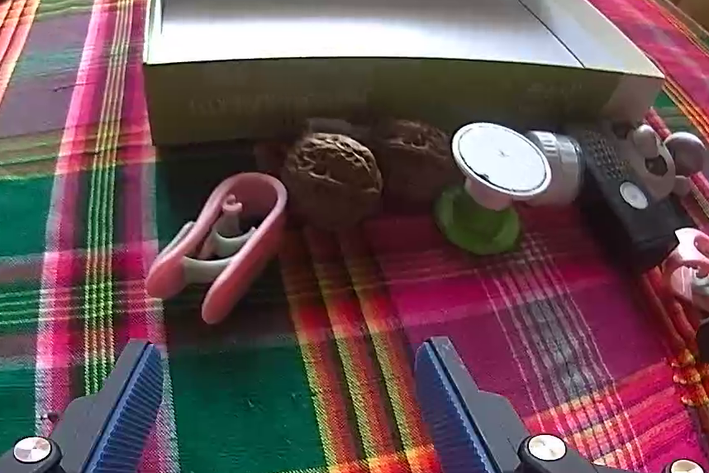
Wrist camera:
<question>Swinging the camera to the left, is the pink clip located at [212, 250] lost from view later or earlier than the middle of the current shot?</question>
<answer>later</answer>
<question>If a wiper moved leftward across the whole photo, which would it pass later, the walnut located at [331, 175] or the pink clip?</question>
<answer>the pink clip</answer>
